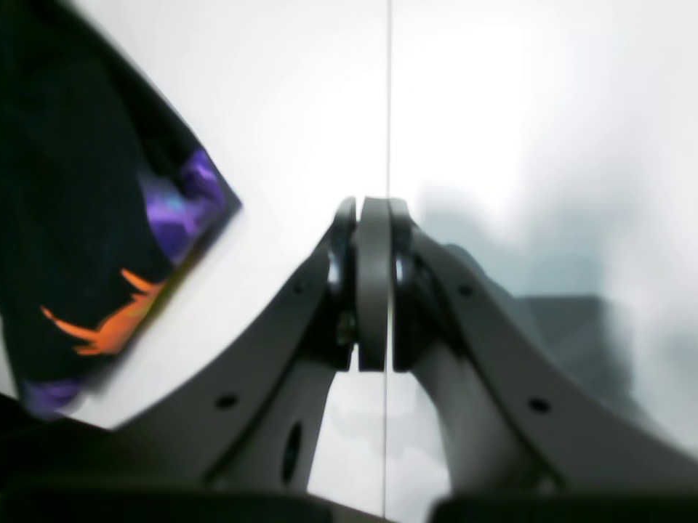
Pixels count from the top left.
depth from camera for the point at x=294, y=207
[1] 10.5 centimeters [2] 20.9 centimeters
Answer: [2]
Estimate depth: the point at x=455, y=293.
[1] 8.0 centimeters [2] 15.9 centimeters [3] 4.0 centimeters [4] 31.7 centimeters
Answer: [1]
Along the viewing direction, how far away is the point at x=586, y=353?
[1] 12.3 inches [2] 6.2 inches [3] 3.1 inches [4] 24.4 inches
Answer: [2]
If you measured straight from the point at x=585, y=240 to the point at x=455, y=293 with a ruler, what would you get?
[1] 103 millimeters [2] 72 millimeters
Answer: [1]
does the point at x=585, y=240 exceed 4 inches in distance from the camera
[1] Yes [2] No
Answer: [1]
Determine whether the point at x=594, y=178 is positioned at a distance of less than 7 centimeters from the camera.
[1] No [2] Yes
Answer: [1]
